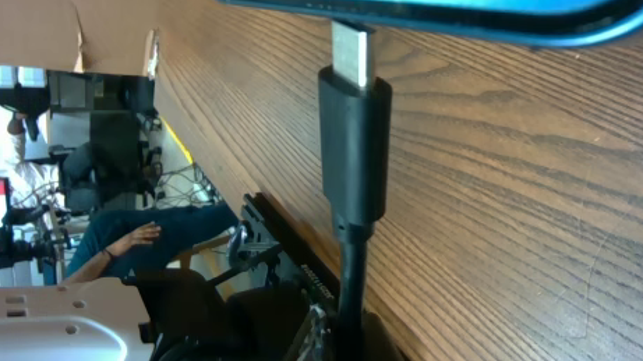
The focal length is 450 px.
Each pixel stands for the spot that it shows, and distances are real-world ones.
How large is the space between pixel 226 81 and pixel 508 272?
0.40 meters

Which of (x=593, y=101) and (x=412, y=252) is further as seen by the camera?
(x=412, y=252)

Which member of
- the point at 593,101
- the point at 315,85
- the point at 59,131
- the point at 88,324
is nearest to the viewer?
the point at 593,101

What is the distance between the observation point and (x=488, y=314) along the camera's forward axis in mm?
267

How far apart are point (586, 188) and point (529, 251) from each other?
0.157 ft

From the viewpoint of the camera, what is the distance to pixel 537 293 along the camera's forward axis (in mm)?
240

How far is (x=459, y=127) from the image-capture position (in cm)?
27.4

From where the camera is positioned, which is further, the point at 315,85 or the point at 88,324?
the point at 315,85

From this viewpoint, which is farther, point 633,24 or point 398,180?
point 398,180

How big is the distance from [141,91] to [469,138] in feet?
11.56

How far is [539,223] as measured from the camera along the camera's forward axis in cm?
23.6

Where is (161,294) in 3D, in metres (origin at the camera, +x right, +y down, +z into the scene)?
(-0.103, 0.074, 0.302)

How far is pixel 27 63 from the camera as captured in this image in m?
0.66

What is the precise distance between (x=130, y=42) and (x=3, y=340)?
58.6cm

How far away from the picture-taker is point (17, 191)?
7.915 ft

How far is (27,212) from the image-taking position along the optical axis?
2.16 meters

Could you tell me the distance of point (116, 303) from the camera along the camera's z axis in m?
0.28

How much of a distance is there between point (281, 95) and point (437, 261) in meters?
0.23

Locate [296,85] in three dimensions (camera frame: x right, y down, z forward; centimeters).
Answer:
(-2.2, -8.8, 42.0)

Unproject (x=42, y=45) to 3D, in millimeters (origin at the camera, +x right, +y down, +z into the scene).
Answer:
(-393, -192, 662)

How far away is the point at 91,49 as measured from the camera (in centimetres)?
69.9

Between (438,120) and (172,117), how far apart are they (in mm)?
524

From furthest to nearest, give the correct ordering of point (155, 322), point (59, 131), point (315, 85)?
point (59, 131)
point (315, 85)
point (155, 322)
